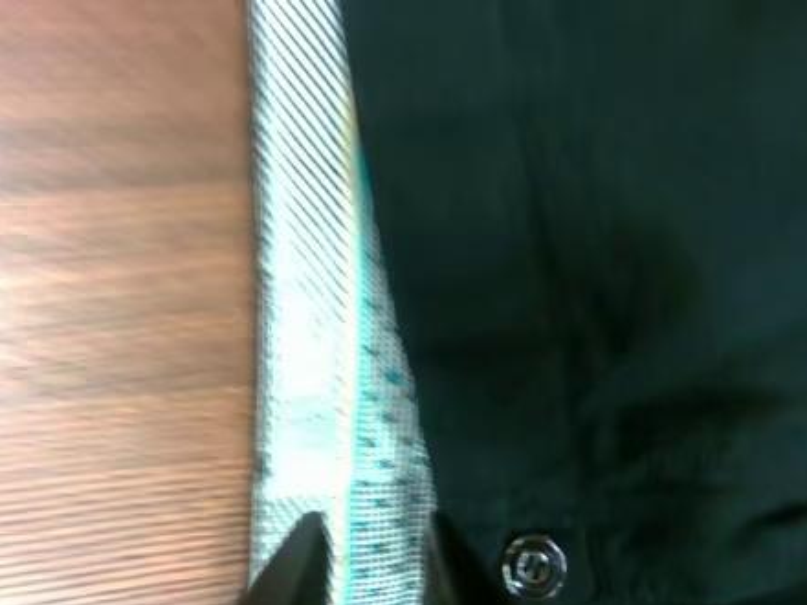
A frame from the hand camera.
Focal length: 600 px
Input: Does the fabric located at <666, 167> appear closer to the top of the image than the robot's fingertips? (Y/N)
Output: Y
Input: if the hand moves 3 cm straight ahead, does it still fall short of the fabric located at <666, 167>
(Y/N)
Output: Y
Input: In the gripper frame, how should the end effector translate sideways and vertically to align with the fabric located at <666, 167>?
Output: right: 7.0 cm and up: 4.5 cm
